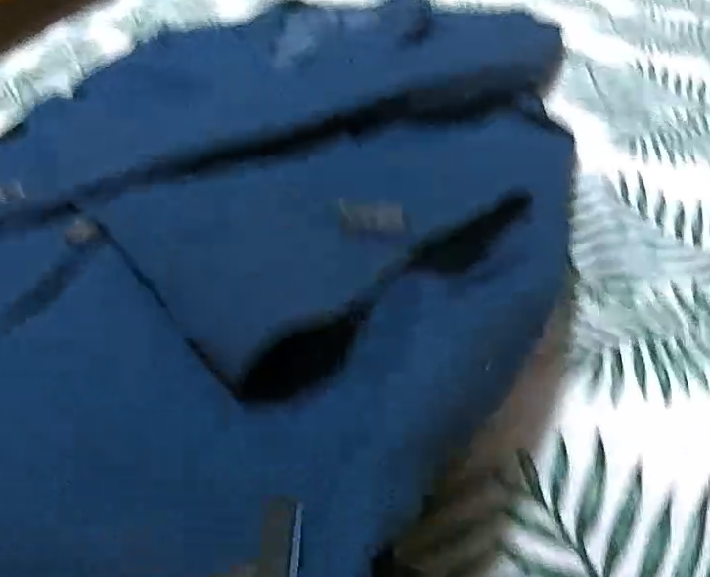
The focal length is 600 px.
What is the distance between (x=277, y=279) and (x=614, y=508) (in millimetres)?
144

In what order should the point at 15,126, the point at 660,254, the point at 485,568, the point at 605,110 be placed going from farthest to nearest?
the point at 15,126
the point at 605,110
the point at 660,254
the point at 485,568

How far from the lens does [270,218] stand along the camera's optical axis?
26.9 centimetres

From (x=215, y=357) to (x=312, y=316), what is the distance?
36 millimetres

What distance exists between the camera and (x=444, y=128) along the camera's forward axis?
0.338 meters

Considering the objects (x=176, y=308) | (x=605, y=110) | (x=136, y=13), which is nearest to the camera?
(x=176, y=308)

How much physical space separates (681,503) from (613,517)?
0.023 meters

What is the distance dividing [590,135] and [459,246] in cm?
17.3

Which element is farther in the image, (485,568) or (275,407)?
(275,407)

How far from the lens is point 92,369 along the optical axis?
0.682ft

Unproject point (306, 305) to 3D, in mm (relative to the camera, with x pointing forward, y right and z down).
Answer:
(210, -17, 6)

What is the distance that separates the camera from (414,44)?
47.0 centimetres

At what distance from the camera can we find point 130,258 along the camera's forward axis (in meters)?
0.260

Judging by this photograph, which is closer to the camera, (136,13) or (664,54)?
(664,54)

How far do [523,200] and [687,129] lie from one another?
0.598 ft

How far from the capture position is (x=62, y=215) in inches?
12.45

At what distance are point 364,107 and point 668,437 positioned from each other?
249mm

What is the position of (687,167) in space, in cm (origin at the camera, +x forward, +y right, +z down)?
(31.4, 19.6, -7.6)

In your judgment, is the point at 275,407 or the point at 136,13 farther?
the point at 136,13

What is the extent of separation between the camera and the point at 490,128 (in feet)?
1.100

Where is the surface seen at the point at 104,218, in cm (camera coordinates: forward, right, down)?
(29.1, -12.8, -3.8)

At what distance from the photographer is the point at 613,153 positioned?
1.086 feet

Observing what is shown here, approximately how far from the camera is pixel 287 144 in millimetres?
336
